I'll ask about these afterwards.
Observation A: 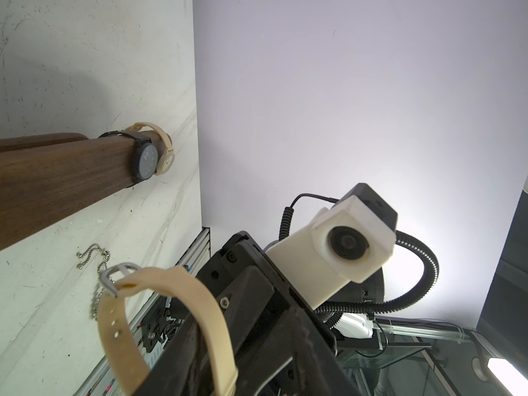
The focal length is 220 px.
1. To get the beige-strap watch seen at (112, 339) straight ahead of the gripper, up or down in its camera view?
Shift down.
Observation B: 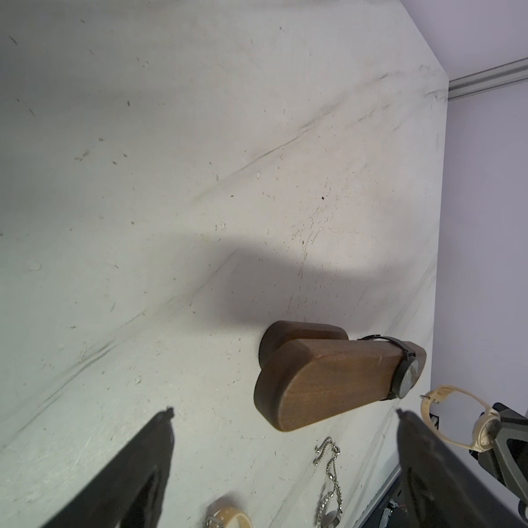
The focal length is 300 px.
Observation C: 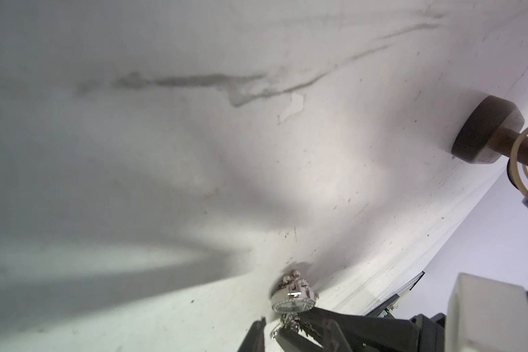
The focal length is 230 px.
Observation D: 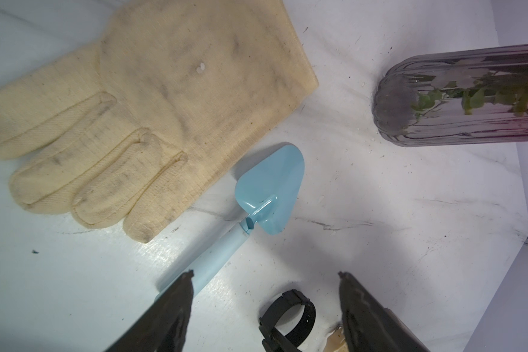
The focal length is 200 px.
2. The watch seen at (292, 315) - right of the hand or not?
Yes
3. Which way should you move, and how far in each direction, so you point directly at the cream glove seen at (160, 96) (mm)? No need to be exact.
Slide 85 millimeters left and 65 millimeters up.
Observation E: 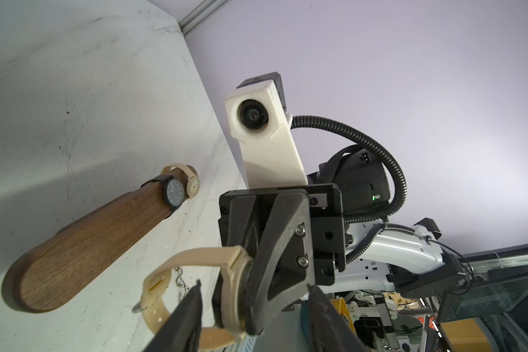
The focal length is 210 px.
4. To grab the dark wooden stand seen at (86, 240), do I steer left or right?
The answer is left.
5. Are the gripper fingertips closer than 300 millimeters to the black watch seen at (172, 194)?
Yes
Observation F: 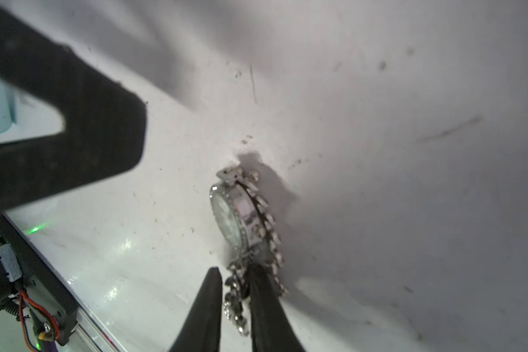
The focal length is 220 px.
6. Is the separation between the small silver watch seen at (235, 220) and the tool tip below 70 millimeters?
Yes
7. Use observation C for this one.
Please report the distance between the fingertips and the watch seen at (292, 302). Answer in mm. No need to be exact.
The gap is 39 millimeters.
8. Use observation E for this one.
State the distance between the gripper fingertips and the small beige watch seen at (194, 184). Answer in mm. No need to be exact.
Roughly 276 millimeters.
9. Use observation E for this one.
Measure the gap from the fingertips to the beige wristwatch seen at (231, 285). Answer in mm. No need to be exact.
Looks like 15 millimeters.
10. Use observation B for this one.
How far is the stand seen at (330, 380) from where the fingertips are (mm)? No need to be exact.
The stand seen at (330, 380) is 103 millimeters away.
